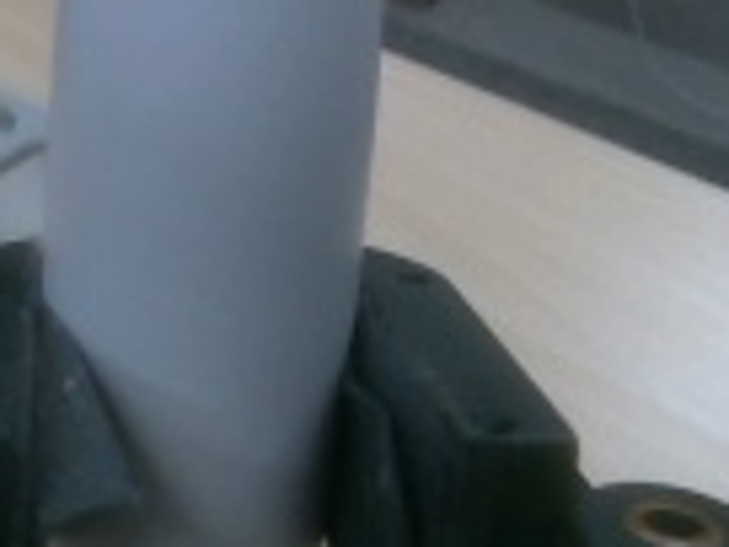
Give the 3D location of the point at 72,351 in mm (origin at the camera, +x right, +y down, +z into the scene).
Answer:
(-22, 6, 87)

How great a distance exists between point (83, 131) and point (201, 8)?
0.042ft

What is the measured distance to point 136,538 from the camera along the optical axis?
0.090 metres

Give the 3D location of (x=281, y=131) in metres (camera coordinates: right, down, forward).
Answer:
(-0.006, -0.010, 0.082)

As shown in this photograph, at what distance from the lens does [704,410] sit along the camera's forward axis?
0.386 m

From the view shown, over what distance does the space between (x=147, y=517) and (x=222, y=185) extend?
27mm

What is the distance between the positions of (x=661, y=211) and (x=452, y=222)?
7.7 centimetres

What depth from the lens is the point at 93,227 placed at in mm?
84

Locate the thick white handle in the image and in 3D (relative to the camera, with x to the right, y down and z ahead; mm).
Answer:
[217, 233], at (-11, -3, 82)

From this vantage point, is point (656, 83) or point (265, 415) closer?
point (265, 415)

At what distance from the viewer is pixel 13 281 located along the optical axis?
3.57 inches

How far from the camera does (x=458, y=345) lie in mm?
90

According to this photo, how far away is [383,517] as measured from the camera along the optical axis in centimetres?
8.5

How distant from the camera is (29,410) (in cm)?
7.5

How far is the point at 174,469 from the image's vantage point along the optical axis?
8.8cm

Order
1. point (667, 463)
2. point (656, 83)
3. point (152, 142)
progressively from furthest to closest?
point (656, 83), point (667, 463), point (152, 142)

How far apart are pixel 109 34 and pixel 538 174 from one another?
397 mm

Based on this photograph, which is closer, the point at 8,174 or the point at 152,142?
the point at 152,142
